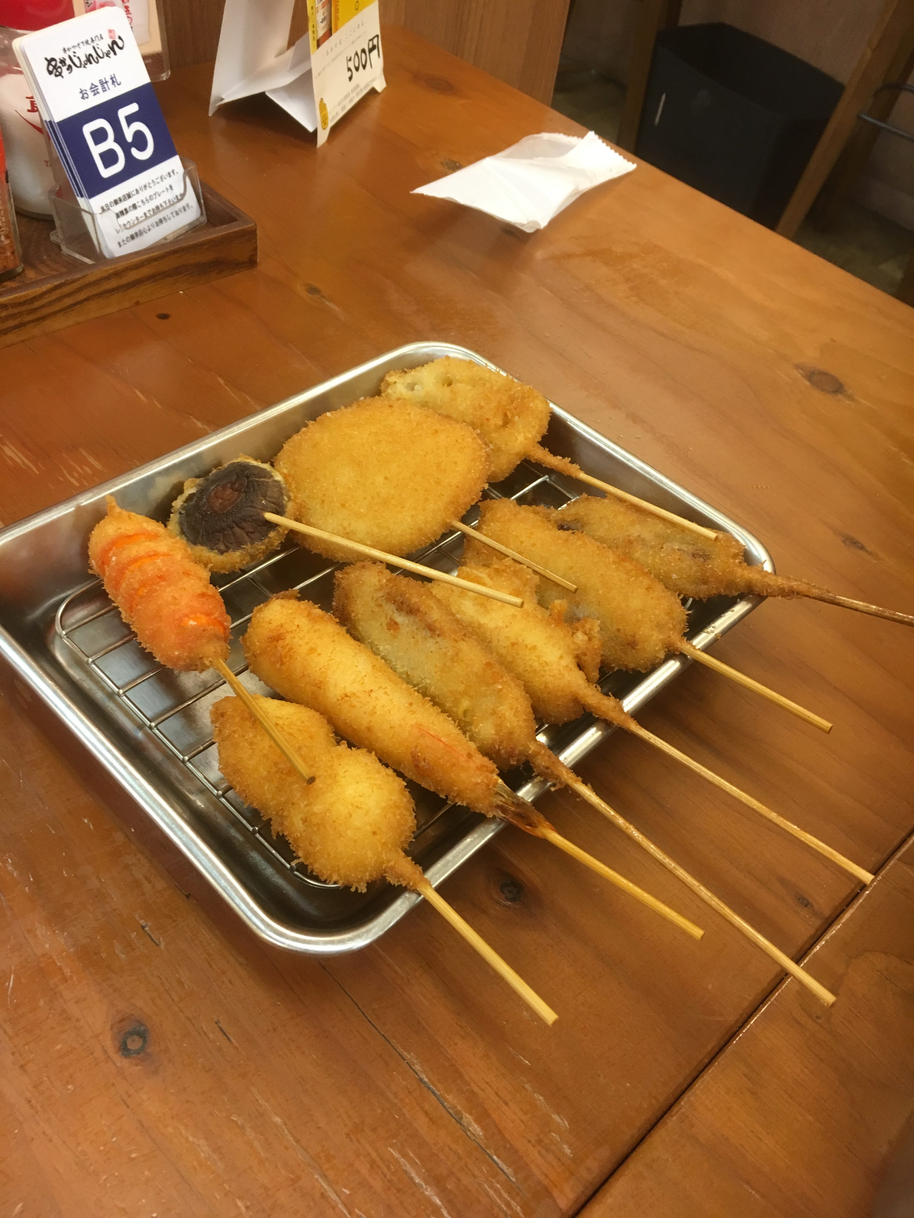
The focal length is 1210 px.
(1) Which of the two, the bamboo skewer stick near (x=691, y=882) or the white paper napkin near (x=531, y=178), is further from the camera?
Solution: white paper napkin
